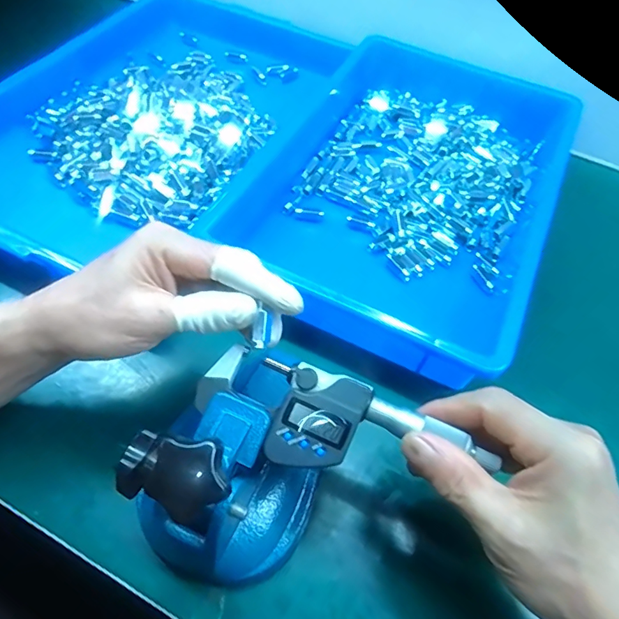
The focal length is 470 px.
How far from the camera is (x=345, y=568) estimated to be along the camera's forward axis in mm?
294

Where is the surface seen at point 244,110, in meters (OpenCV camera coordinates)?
(-0.072, -0.218, 0.512)

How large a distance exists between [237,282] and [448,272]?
0.755 feet

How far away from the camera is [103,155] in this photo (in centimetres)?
44.9

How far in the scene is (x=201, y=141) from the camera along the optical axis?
465 mm

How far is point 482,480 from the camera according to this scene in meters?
0.23

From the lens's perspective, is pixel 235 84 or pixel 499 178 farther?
pixel 235 84

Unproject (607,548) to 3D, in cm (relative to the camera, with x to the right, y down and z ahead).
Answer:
(13.0, 10.4, 20.4)

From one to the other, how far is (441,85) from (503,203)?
7.01 inches

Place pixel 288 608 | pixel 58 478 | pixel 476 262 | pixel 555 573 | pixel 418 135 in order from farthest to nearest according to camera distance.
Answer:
pixel 418 135 → pixel 476 262 → pixel 58 478 → pixel 288 608 → pixel 555 573

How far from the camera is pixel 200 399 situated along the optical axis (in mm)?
265

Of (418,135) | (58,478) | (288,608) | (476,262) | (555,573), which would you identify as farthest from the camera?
(418,135)

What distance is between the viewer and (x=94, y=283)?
25.2 cm

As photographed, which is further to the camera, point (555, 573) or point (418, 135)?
point (418, 135)

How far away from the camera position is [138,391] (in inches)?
13.80

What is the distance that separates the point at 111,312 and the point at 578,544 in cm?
24.6

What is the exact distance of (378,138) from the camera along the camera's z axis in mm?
518

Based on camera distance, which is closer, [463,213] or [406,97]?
[463,213]

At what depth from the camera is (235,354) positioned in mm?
270

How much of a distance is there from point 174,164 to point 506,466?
0.38 meters

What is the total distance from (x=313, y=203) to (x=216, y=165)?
0.330ft

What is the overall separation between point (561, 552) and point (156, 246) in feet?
0.80

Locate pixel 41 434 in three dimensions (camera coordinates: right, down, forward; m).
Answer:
(-0.188, 0.088, 0.328)
